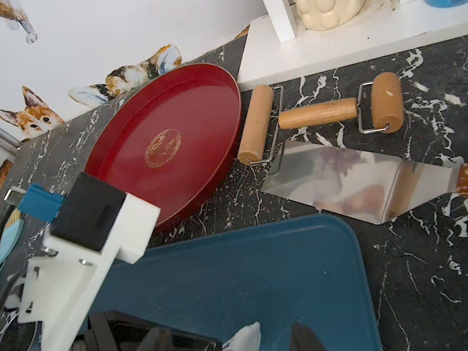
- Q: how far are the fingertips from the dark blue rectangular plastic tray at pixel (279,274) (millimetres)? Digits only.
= 217
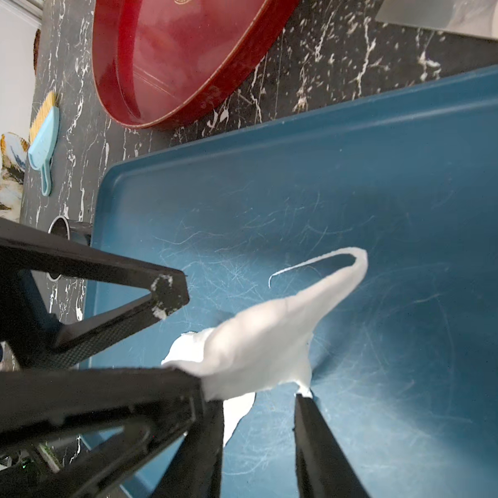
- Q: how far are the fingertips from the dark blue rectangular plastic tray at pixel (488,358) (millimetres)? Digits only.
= 90
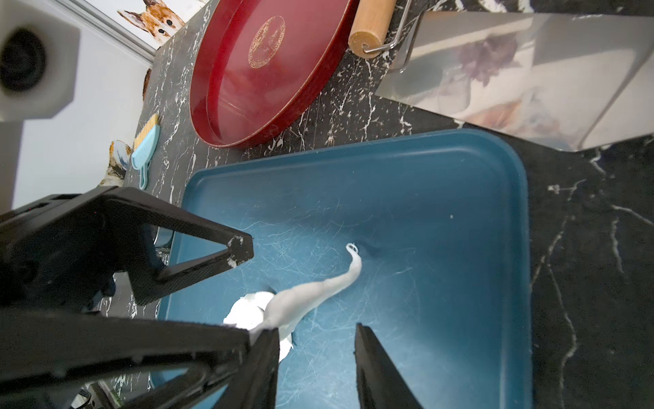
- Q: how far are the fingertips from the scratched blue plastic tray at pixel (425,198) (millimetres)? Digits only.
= 110
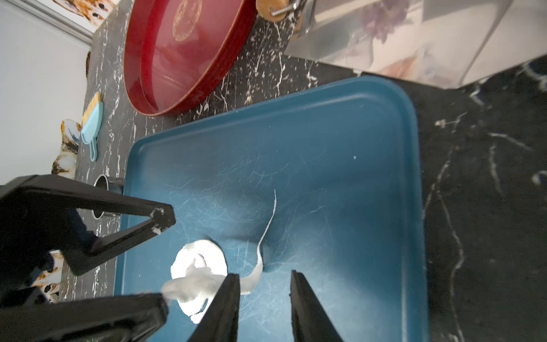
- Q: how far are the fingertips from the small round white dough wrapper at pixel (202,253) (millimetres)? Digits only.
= 130
